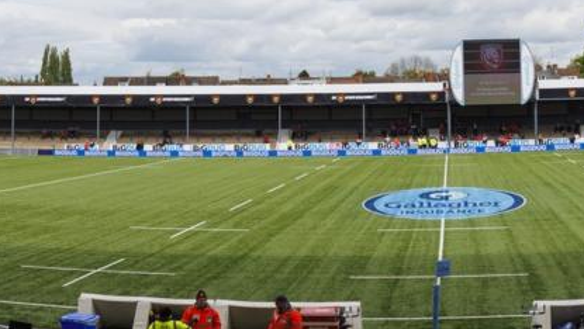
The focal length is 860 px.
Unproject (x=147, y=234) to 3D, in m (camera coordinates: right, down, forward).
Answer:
(-5.46, 2.70, 33.29)

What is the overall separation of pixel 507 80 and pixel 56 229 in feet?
176

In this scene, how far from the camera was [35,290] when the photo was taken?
80.7 feet

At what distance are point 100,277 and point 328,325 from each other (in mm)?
9606

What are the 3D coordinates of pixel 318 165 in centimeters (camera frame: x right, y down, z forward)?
(208, 11, 6438)

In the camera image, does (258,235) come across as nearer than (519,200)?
Yes

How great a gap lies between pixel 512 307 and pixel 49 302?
1209 cm

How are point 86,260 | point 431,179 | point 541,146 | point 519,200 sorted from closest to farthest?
point 86,260 → point 519,200 → point 431,179 → point 541,146

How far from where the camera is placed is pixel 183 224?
35.5m

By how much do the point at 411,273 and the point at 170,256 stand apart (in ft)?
27.4

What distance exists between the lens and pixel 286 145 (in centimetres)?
7962

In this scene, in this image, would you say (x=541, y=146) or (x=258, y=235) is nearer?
(x=258, y=235)

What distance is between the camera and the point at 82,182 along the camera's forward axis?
53.9 m

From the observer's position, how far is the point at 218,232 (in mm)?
33151

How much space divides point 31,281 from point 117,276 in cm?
240

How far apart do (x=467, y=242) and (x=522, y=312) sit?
29.7 feet

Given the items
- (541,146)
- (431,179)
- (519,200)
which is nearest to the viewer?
(519,200)

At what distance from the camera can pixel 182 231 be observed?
3374cm

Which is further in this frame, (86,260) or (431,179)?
(431,179)

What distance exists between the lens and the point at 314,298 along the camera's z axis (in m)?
22.6

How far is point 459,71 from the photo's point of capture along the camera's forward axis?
79.0 metres

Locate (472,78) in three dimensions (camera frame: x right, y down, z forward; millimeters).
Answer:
(16741, -7973, 79108)

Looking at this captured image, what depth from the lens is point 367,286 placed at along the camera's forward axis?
2380 centimetres
